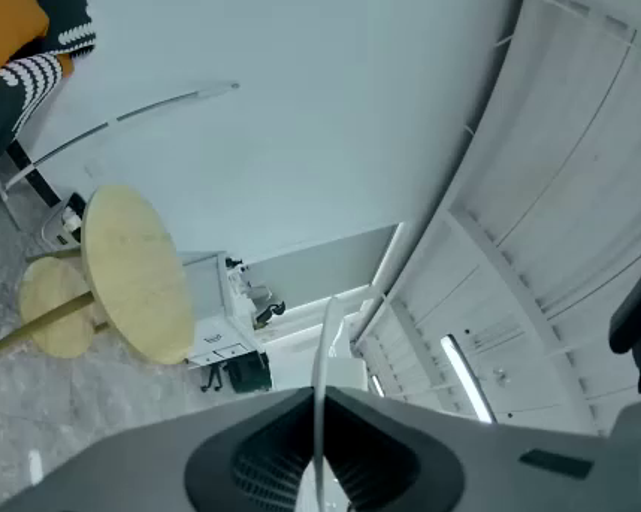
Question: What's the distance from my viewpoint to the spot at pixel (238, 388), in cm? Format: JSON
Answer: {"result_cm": 259}

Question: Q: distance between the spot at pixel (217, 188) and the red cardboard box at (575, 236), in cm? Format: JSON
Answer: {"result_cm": null}

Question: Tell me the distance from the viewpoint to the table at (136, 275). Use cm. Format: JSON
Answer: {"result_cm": 49}

